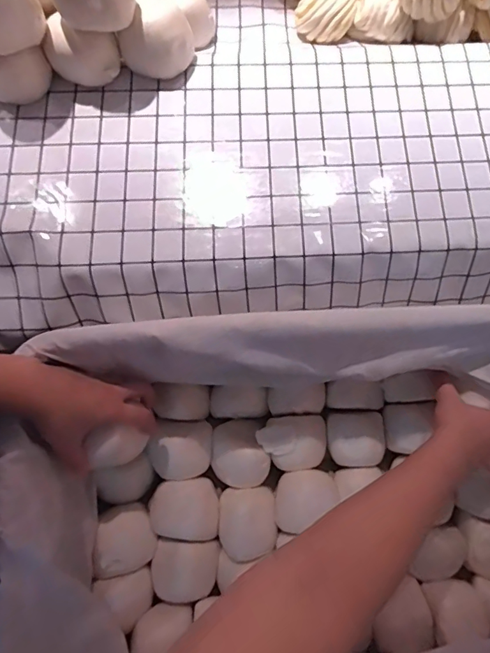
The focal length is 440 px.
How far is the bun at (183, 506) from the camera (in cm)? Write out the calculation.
Edges: (148, 509), (218, 509)
True size ≈ 9.0 cm
Size in pixels = 218 − 148 = 70 px
Depth = focal length × true size ÷ size in pixels = 440 × 9.0 ÷ 70 = 56.6 cm
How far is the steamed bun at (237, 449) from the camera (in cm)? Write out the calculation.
Edges: (240, 419), (240, 488)
True size ≈ 9.4 cm
Size in pixels = 488 − 419 = 69 px
Depth = focal length × true size ÷ size in pixels = 440 × 9.4 ÷ 69 = 59.9 cm
